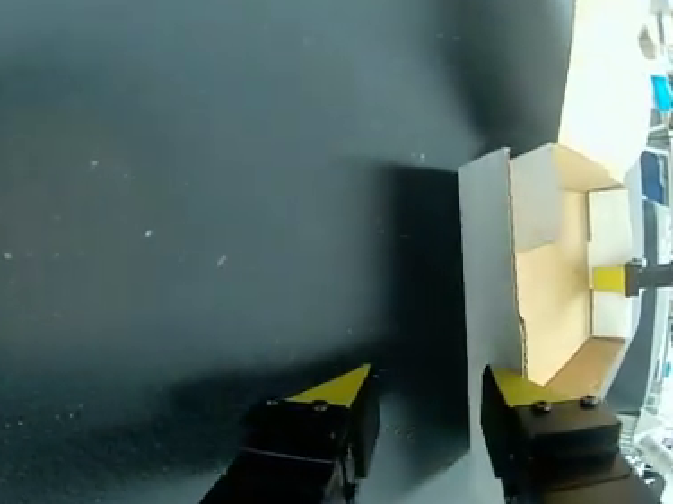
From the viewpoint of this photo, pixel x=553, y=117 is 22.9cm away.
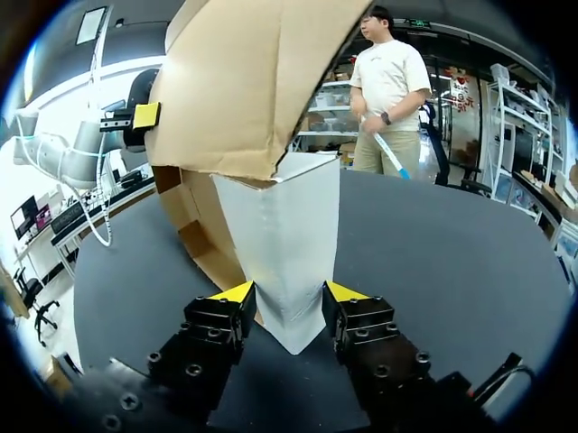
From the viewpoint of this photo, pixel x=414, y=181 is 40.7cm away.
